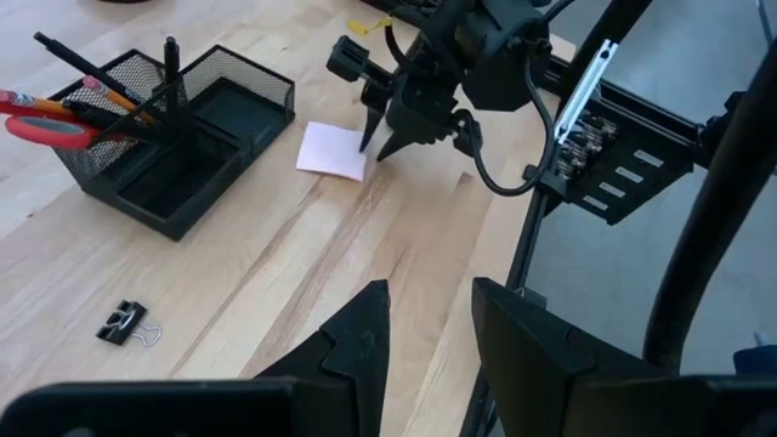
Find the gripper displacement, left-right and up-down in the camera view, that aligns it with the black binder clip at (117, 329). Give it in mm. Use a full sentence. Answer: The planar move that aligns the end effector with the black binder clip at (117, 329) is 226 millimeters to the left and 127 millimeters down.
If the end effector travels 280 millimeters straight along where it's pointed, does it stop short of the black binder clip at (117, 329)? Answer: No.
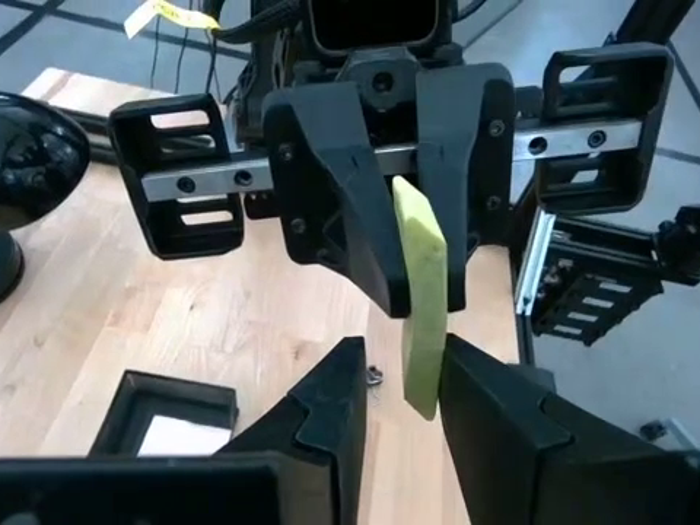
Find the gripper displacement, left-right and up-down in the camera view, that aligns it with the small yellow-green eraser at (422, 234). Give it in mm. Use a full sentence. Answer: The planar move that aligns the end effector with the small yellow-green eraser at (422, 234) is 3 millimeters to the right and 30 millimeters up.
